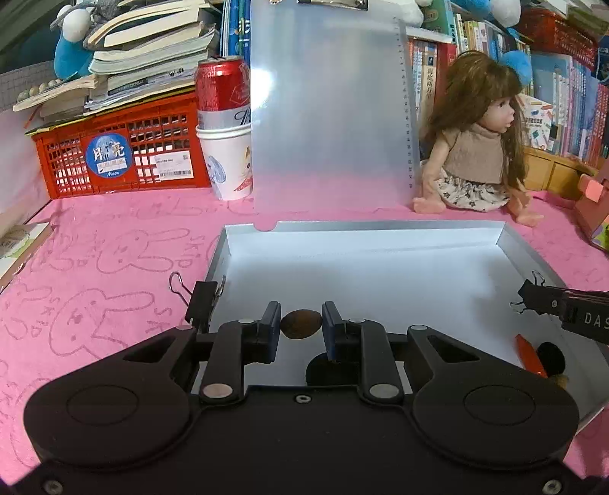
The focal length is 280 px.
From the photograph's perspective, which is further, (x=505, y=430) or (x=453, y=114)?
(x=453, y=114)

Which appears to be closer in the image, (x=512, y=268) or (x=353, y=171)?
(x=512, y=268)

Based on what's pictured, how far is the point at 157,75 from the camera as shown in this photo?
298 mm

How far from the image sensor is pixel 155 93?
0.305 metres

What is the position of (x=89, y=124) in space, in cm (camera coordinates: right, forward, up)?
(-34.4, 33.4, 18.6)

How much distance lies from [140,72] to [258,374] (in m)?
0.396

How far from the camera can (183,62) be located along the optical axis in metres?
0.296

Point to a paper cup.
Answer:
[228, 164]

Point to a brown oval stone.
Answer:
[301,323]

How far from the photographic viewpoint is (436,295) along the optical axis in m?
0.215

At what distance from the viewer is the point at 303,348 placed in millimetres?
178

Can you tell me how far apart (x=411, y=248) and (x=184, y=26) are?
0.391m

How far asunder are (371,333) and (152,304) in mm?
190

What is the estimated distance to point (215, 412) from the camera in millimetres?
52

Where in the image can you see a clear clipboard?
(327, 107)

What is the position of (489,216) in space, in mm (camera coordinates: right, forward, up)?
(266, 341, 34)

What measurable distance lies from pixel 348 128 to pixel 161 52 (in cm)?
27.9

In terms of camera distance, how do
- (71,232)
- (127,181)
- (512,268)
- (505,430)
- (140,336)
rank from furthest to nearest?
1. (127,181)
2. (71,232)
3. (512,268)
4. (140,336)
5. (505,430)

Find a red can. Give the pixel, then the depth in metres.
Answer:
[223,90], 0.275 metres

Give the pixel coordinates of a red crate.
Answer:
[122, 152]

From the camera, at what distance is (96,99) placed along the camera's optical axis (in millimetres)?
307

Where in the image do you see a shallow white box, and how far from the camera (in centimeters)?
(381,267), 24.4 centimeters

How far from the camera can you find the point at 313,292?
0.220m
